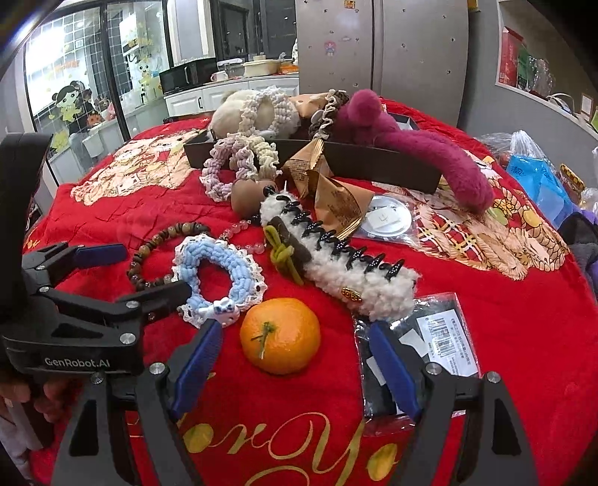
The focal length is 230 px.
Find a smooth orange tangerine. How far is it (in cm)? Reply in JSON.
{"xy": [280, 334], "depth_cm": 9.7}
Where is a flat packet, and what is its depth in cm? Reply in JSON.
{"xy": [445, 336], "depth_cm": 10.6}
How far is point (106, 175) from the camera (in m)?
0.33
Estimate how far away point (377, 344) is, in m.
0.10
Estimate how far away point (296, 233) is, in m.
0.14
